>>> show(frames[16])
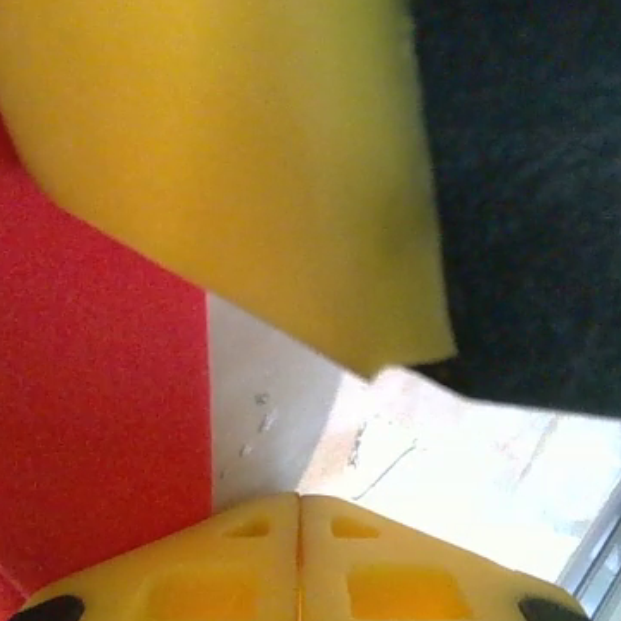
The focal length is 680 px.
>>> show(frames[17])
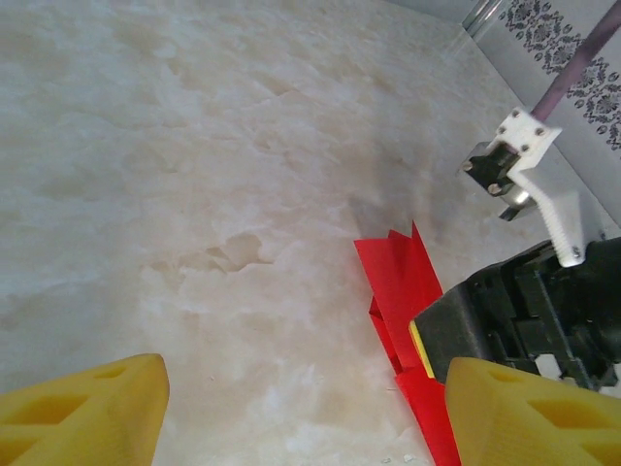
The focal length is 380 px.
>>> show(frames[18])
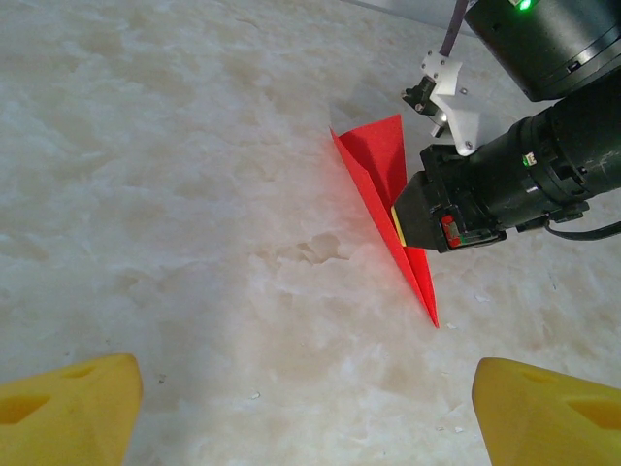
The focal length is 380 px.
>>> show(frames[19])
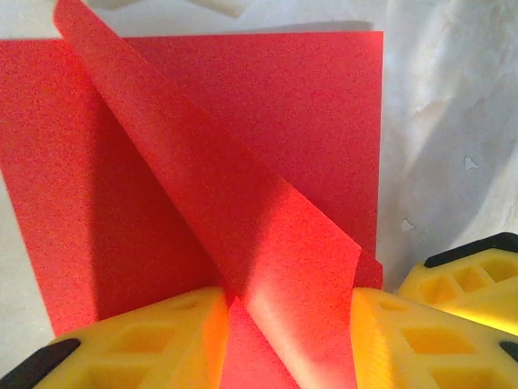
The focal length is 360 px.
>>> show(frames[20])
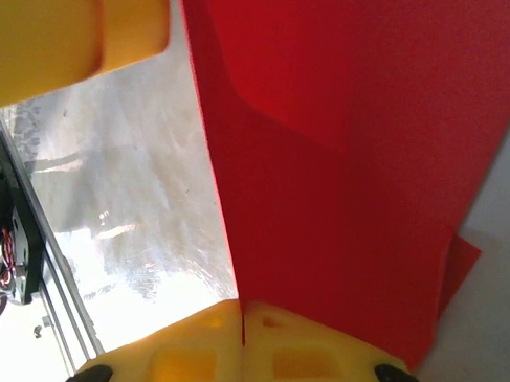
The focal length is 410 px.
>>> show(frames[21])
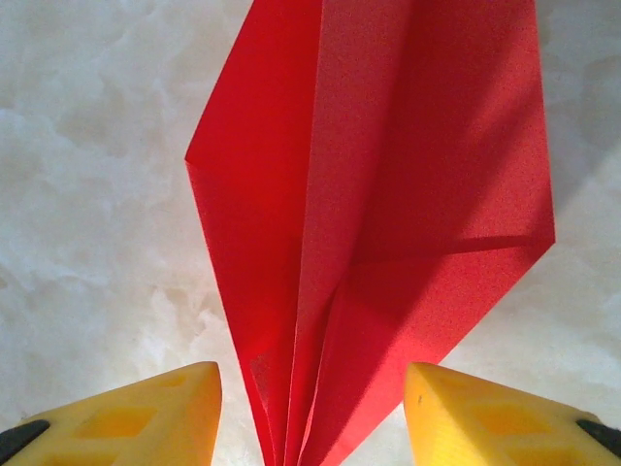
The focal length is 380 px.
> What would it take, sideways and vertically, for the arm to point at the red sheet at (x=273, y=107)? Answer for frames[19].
left by 4 millimeters and up by 47 millimeters
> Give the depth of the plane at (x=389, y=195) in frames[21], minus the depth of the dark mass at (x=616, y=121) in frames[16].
84 millimeters
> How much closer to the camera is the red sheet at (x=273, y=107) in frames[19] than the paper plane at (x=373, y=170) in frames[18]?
271 millimeters
